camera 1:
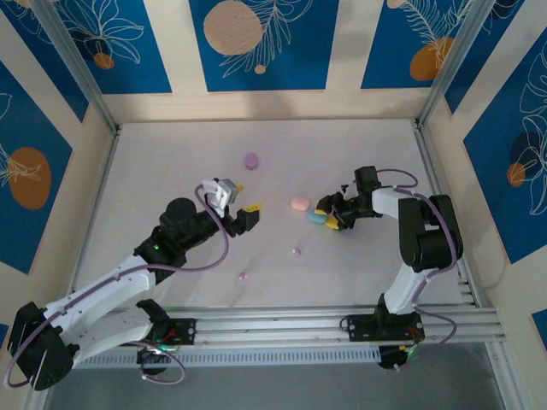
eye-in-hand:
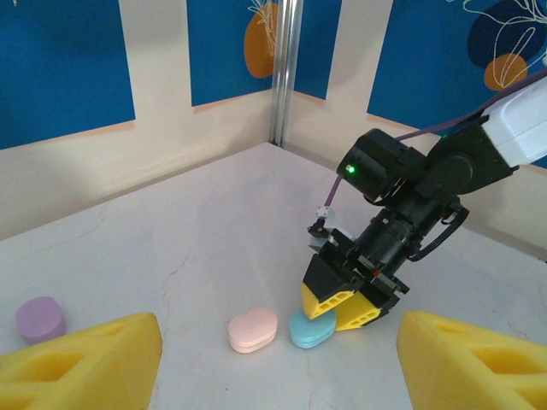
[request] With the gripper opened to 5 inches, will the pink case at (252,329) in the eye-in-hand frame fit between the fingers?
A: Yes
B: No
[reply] A
